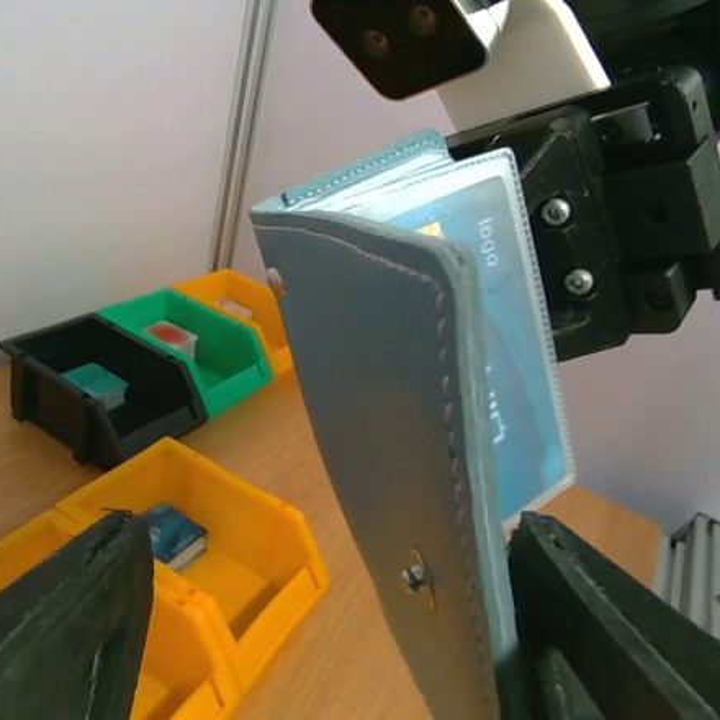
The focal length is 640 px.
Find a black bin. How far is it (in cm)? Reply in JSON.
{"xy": [161, 405], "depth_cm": 68.7}
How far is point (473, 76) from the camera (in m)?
0.200
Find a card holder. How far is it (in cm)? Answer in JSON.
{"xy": [380, 301], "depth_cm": 9.0}
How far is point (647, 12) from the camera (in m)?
0.210
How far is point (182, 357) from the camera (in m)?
0.672
